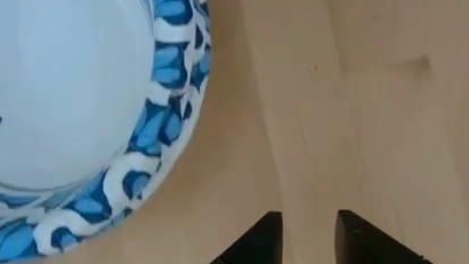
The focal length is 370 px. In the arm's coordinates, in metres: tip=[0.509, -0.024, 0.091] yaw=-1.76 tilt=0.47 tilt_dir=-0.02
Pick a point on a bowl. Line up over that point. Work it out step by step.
Bowl: pixel (61, 40)
Where the gripper would land: (310, 217)
Gap right in the image ≈ -0.133 m
Gap up in the image ≈ 0.095 m
Image right, in the arm's axes = (cos(yaw), sin(yaw)) = (cos(-1.76), sin(-1.76)) = (-0.188, -0.982)
Image up, in the arm's axes = (-sin(yaw), cos(yaw)) = (0.982, -0.188)
Move = gap right × image right + gap up × image up = -0.133 × (-0.188, -0.982) + 0.095 × (0.982, -0.188) = (0.118, 0.113) m
New position = tip + move = (0.509, -0.024) + (0.118, 0.113) = (0.627, 0.089) m
Length of the move = √(0.118² + 0.113²) = 0.163 m
Lined up before moving (within 0.02 m)? 0.163 ≥ 0.02, so no
